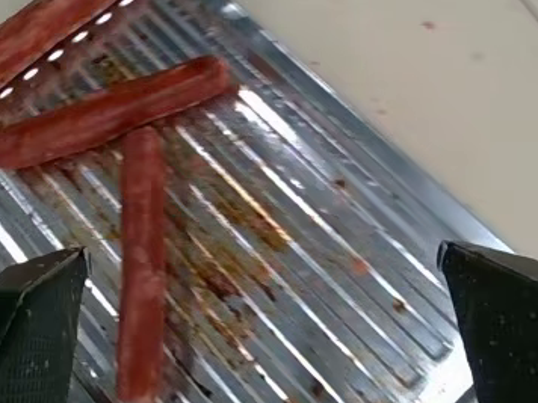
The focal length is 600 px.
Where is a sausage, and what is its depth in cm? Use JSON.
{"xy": [17, 41], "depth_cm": 22.3}
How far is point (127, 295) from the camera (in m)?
0.196
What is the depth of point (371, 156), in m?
0.214
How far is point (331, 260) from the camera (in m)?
0.207
